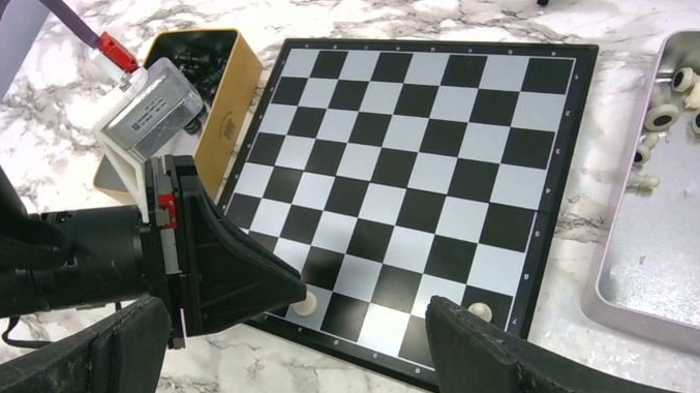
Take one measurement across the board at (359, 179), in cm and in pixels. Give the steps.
Real size ≈ 27.6 cm
Edge pixels: (241, 150), (553, 228)
Size in pixels = √((553 - 241)² + (228 - 150)²) = 322 px
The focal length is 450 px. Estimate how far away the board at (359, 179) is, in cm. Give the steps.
Distance from the camera = focal length · real size / size in pixels = 450 · 27.6 / 322 = 38.6 cm
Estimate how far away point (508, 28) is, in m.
0.386
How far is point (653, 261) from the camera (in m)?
0.292
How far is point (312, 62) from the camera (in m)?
0.434
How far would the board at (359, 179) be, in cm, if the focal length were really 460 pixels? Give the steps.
Distance from the camera = focal length · real size / size in pixels = 460 · 27.6 / 322 = 39.4 cm
